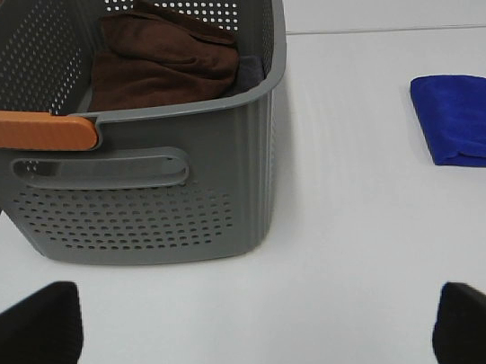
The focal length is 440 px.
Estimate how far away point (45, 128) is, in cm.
25.1
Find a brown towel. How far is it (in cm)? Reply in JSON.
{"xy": [164, 58], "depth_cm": 49.7}
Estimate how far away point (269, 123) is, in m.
0.29
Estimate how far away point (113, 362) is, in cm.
34.3
